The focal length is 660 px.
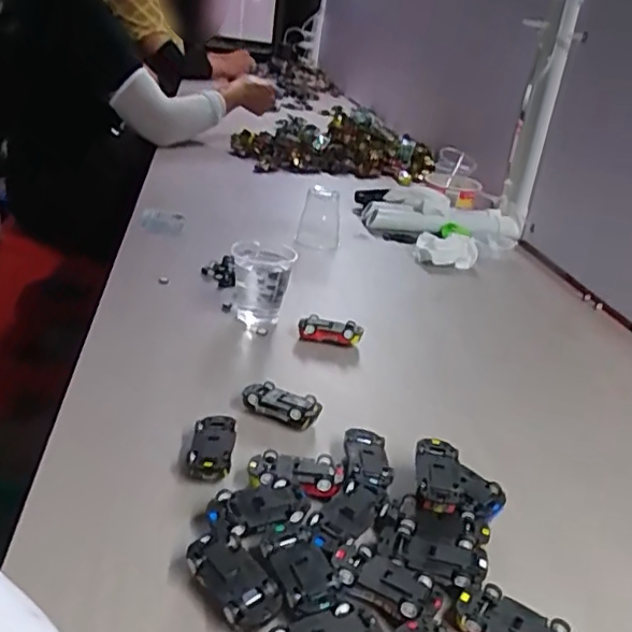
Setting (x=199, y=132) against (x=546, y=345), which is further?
(x=199, y=132)

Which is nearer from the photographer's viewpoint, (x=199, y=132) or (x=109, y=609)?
(x=109, y=609)

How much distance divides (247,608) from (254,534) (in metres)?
0.057

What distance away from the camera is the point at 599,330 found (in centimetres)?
78.0

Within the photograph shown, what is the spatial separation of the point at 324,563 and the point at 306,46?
2.352 meters

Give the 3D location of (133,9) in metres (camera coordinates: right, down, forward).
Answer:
(-0.558, -0.941, 2.022)

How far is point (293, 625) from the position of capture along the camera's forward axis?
0.340 meters

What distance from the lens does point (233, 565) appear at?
369mm

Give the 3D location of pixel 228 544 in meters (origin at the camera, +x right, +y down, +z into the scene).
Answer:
(-0.051, 0.132, 0.381)

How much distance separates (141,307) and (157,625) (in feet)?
1.350

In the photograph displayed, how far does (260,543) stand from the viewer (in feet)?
1.282

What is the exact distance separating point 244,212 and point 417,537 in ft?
2.414

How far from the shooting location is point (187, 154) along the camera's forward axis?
1292mm

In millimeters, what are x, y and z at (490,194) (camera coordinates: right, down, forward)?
(280, -195, 1056)

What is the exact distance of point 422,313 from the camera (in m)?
0.787

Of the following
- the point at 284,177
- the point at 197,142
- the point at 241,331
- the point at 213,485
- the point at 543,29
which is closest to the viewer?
the point at 213,485

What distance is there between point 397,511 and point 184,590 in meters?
0.140

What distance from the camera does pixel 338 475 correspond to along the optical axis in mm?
448

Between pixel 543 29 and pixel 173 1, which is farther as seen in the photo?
pixel 173 1

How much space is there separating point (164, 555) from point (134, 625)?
47 mm

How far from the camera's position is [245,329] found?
2.176 ft

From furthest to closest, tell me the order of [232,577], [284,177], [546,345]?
[284,177] > [546,345] > [232,577]

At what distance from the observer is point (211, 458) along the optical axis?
44.6 cm
